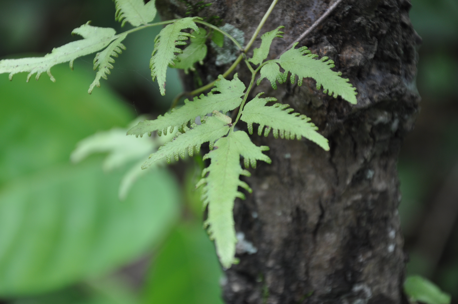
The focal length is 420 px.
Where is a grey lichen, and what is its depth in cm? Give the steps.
Pixel: (228, 45)
Edges: (220, 66), (236, 28)
Apparent span = sqrt((236 - 220)**2 + (66 - 28)**2) = 41 px
Real span ~ 1.9 cm
Depth = focal length * real span / apparent span = 420 * 1.9 / 41 = 19.5 cm
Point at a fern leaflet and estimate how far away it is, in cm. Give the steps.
Pixel: (226, 188)
Edges: (222, 264), (237, 131)
Apparent span = sqrt((237 - 222)**2 + (264 - 131)**2) = 134 px
Real span ~ 4.8 cm
Depth = focal length * real span / apparent span = 420 * 4.8 / 134 = 15.0 cm
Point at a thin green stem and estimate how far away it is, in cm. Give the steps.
Pixel: (244, 100)
Edges: (231, 131), (255, 72)
Apparent span = sqrt((255 - 231)**2 + (131 - 72)**2) = 64 px
Real span ~ 2.6 cm
Depth = focal length * real span / apparent span = 420 * 2.6 / 64 = 17.1 cm
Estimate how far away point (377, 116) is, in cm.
18.6
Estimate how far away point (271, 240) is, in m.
0.220
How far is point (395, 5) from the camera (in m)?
0.181
